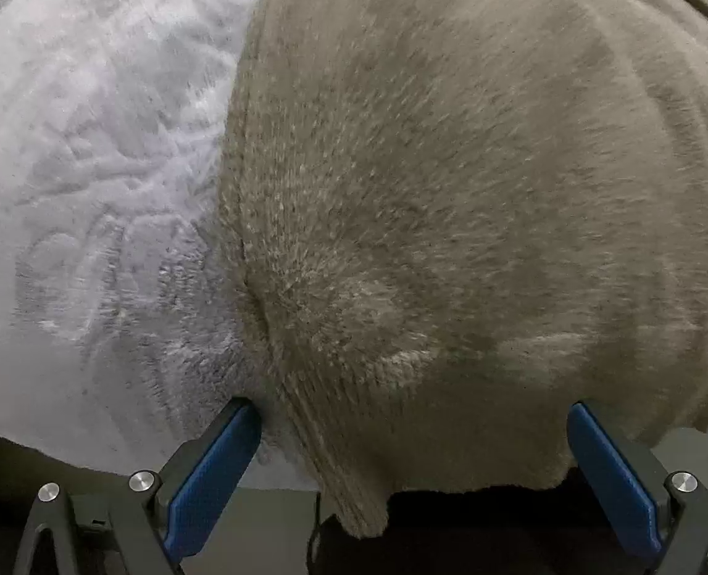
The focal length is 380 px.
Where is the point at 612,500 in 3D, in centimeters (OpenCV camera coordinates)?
(6.1, 5.3, 6.6)

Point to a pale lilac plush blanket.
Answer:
[71, 149]

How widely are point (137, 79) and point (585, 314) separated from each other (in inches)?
6.55

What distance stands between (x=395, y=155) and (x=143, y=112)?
8.2 centimetres

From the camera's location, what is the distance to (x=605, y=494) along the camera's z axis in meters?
0.07

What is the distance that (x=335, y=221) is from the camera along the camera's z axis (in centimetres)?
9.6

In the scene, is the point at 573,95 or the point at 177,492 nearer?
the point at 177,492

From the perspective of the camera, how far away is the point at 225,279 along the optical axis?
0.325 ft

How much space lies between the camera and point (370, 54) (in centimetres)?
9.9

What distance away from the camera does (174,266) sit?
9.8 cm

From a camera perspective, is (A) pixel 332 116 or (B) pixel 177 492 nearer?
(B) pixel 177 492

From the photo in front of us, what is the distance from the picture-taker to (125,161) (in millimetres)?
98

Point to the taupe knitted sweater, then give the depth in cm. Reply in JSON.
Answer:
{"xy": [503, 168], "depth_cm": 9.8}

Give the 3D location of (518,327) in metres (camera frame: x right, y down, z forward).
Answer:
(0.047, 0.012, 0.102)

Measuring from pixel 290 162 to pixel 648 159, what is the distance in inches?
5.08

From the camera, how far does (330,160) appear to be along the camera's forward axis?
9.6 centimetres

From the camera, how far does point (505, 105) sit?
0.10m

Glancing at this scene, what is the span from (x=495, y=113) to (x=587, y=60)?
65 millimetres
